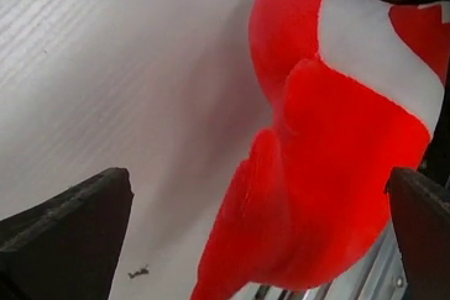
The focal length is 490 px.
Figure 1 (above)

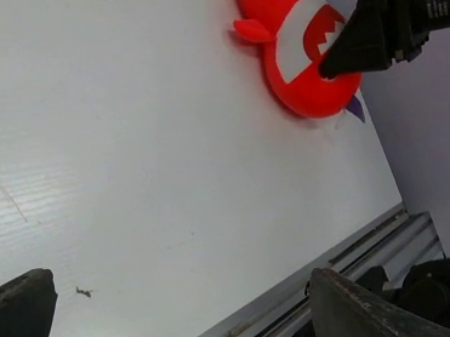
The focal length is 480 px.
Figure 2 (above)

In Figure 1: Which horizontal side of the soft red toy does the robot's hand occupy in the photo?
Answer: left
